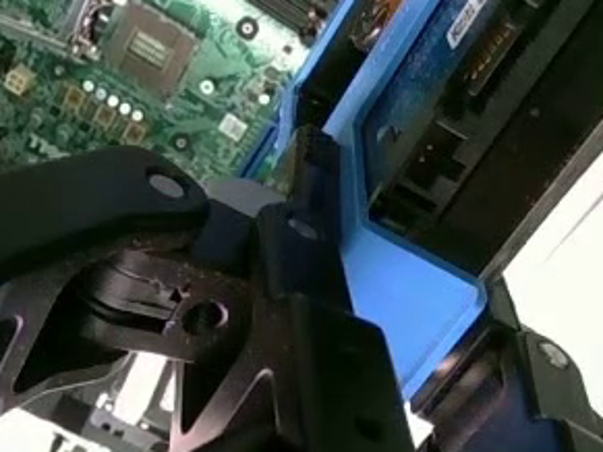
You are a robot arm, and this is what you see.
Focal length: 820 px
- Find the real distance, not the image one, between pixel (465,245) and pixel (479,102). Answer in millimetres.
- Around 25 millimeters.
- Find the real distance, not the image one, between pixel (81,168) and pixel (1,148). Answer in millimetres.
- Around 398 millimeters.
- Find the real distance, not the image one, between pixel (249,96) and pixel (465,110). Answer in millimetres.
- Around 318 millimeters.
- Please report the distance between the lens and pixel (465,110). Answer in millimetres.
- Around 135 millimeters.
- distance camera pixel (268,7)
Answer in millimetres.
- Around 417 millimeters.
